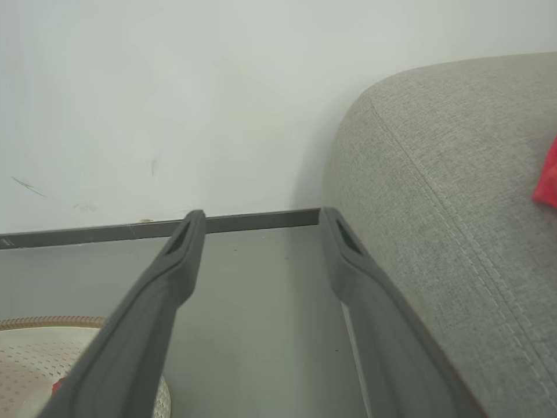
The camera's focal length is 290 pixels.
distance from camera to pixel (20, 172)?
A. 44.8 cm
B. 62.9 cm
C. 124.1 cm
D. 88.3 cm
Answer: A.
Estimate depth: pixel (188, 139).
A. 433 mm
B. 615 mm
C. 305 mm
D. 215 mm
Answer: A.
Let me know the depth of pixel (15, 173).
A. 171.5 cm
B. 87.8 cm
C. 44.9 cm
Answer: C.
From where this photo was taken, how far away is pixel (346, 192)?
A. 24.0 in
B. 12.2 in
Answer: B.
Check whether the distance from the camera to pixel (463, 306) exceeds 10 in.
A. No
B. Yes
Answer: A.
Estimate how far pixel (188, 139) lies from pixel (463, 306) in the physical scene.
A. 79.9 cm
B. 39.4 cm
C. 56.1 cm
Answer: B.
